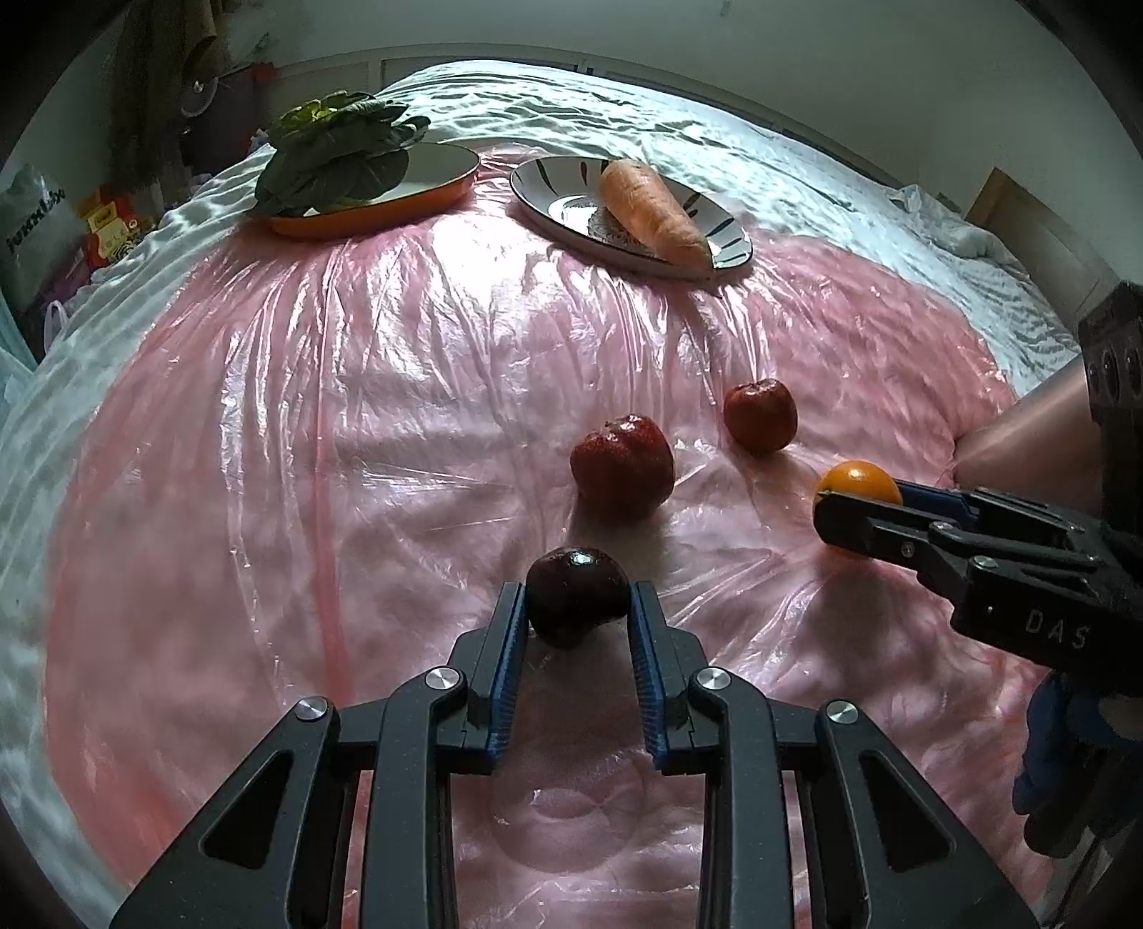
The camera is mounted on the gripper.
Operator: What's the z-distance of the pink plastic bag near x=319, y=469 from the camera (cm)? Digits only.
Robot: 12.6
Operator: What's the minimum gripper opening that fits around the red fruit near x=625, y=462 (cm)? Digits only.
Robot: 3.3
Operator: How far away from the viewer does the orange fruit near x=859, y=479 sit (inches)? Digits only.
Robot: 5.5
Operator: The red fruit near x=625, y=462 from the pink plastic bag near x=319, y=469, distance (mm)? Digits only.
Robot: 100
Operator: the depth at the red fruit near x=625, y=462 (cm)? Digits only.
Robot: 13.7
